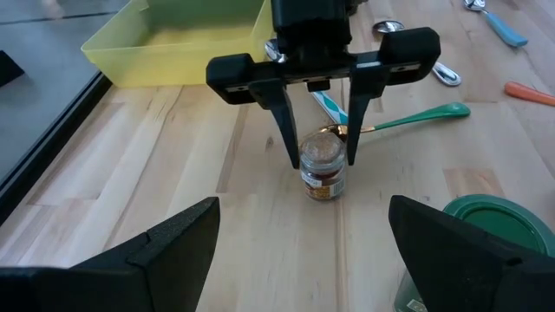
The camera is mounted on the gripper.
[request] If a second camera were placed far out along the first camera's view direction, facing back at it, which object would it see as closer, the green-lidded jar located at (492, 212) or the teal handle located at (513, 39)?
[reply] the teal handle
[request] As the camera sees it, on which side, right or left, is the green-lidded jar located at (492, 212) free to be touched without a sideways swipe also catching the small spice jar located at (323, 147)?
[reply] right
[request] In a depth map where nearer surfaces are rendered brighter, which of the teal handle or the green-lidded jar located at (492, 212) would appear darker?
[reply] the teal handle
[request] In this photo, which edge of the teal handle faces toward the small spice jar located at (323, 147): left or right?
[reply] left
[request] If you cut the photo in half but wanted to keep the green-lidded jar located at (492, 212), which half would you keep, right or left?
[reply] right
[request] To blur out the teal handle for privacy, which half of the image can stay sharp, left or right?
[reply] left
